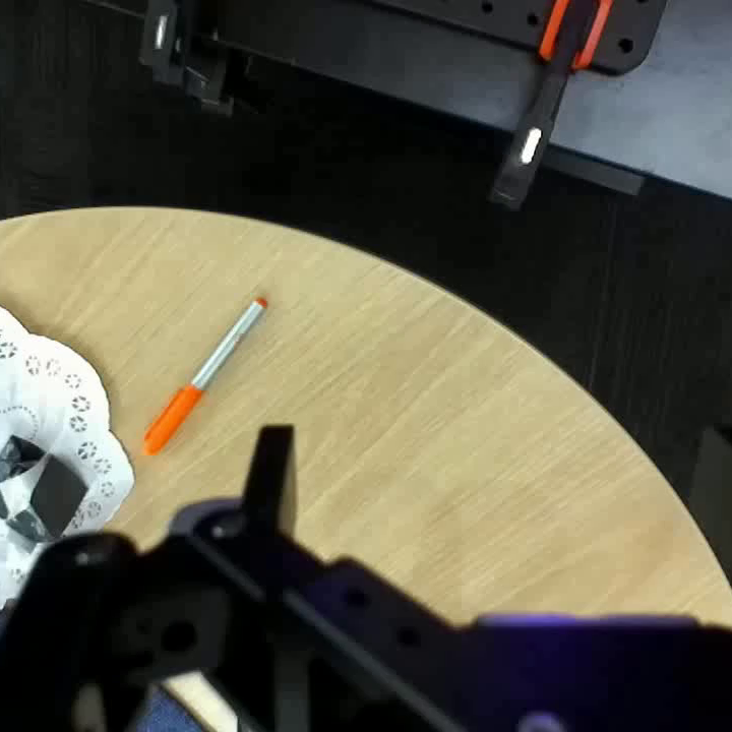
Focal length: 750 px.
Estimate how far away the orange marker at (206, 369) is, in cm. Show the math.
Real size ≈ 13.6 cm
Edge pixels: (145, 452), (260, 298)
Size in the image = √((260 - 145)² + (452 - 298)²) = 192 px
Distance from the camera = focal length × real size / size in the image = 750 × 13.6 / 192 = 53.1 cm
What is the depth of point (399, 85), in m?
0.514
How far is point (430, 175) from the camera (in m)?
1.263
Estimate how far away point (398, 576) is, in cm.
53.0
